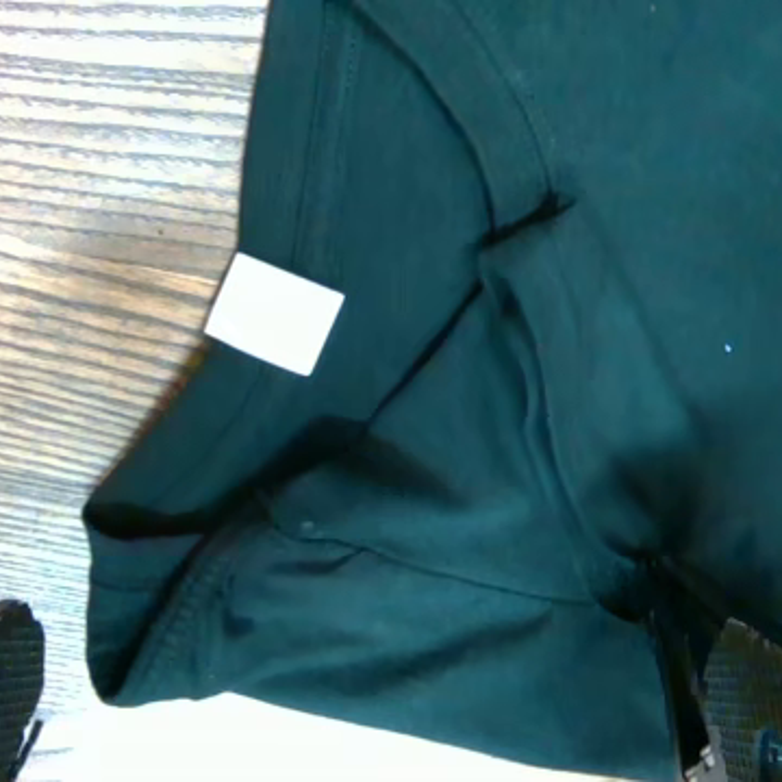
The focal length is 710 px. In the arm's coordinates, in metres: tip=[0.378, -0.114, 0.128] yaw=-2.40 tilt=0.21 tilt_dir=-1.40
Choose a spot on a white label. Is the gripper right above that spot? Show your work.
White label: at (274, 316)
Where the gripper would land: (330, 380)
Error right in the image ≈ -0.017 m
Error up in the image ≈ 0.021 m
Image right, in the arm's axes = (cos(yaw), sin(yaw)) = (cos(-2.40), sin(-2.40)) = (-0.737, -0.675)
Image up, in the arm's axes = (-sin(yaw), cos(yaw)) = (0.675, -0.737)
Move = error right × image right + error up × image up = -0.017 × (-0.737, -0.675) + 0.021 × (0.675, -0.737) = (0.027, -0.004) m
New position = tip + move = (0.378, -0.114) + (0.027, -0.004) = (0.405, -0.118) m
Distance to move = √(0.027² + (-0.004)²) = 0.027 m
Lined up (within 0.02 m)? 0.027 ≥ 0.02, so no
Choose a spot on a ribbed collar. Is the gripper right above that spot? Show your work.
Ribbed collar: at (520, 164)
Where the gripper would land: (330, 380)
Error right in the image ≈ 0.057 m
Error up in the image ≈ 0.067 m
Image right, in the arm's axes = (cos(yaw), sin(yaw)) = (cos(-2.40), sin(-2.40)) = (-0.737, -0.675)
Image up, in the arm's axes = (-sin(yaw), cos(yaw)) = (0.675, -0.737)
Move = error right × image right + error up × image up = 0.057 × (-0.737, -0.675) + 0.067 × (0.675, -0.737) = (0.003, -0.088) m
New position = tip + move = (0.378, -0.114) + (0.003, -0.088) = (0.381, -0.202) m
Distance to move = √(0.003² + (-0.088)²) = 0.088 m
Lined up (within 0.02 m)? 0.088 ≥ 0.02, so no
